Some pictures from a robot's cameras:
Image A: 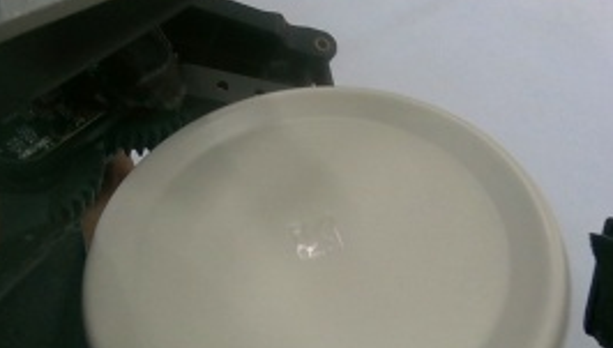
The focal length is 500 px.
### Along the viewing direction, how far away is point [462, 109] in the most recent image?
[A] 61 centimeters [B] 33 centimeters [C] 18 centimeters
B

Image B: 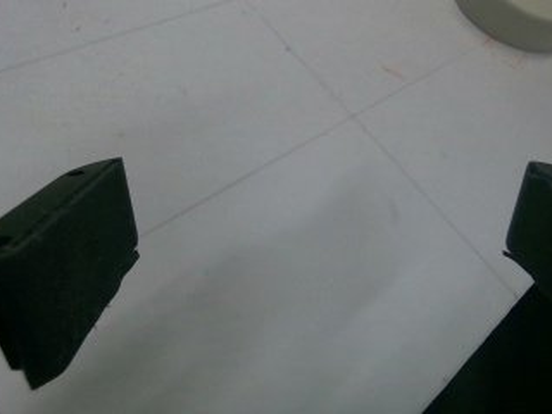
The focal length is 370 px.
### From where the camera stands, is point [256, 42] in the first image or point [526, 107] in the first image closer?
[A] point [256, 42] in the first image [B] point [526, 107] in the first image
A

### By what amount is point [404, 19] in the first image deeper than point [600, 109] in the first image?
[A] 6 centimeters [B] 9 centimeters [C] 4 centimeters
B

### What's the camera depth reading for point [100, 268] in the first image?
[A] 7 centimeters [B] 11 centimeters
A

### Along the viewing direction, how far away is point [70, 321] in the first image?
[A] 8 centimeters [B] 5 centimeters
A

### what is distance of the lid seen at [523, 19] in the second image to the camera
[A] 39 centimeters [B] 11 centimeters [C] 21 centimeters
C

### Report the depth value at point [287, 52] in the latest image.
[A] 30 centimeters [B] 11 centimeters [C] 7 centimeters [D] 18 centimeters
D

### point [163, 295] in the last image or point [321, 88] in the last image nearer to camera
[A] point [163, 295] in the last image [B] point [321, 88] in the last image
A

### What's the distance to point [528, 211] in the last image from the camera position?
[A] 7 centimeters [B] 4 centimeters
A

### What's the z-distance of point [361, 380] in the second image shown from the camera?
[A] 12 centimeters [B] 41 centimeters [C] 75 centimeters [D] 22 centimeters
A

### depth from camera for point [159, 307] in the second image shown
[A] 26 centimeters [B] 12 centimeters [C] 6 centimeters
B

